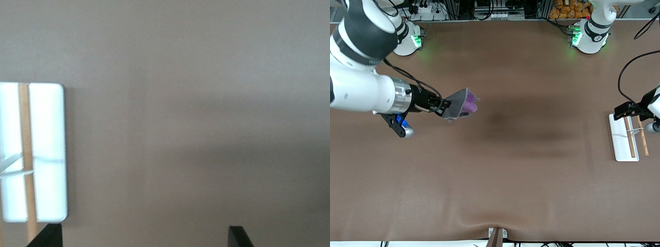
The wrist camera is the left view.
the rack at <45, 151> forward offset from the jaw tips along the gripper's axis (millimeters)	312
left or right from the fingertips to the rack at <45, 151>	left
